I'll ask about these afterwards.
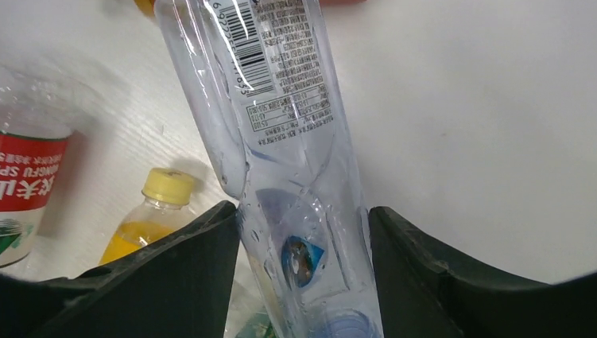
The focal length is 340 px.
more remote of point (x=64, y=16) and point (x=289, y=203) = point (x=64, y=16)
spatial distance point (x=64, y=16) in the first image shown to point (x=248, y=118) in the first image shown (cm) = 21.7
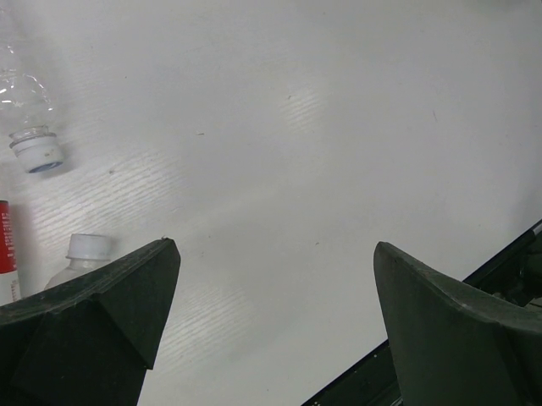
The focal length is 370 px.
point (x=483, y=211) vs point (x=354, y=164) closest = point (x=354, y=164)
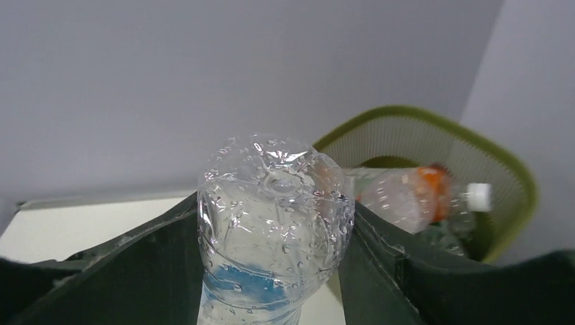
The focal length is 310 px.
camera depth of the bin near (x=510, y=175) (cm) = 38.7
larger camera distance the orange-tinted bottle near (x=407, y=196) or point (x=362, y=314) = orange-tinted bottle near (x=407, y=196)
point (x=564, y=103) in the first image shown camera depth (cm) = 24.9
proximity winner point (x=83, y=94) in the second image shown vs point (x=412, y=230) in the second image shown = point (x=83, y=94) in the second image shown
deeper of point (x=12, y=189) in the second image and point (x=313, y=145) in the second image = point (x=313, y=145) in the second image
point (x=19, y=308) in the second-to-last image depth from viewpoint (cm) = 8.1
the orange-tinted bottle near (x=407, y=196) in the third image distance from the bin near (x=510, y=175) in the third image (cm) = 14.6
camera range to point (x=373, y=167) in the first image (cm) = 25.7
